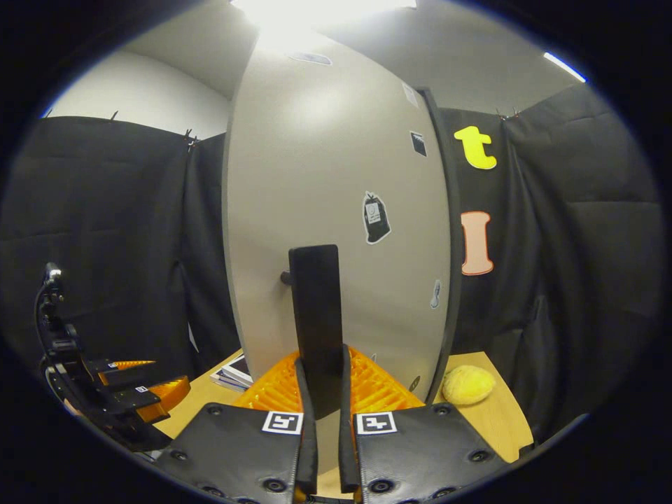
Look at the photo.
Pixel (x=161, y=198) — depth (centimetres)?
62.0 centimetres
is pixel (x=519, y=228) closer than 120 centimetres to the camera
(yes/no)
yes
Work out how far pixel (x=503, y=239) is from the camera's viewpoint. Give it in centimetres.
61.0 centimetres
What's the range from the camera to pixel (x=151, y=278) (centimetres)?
59.3 centimetres
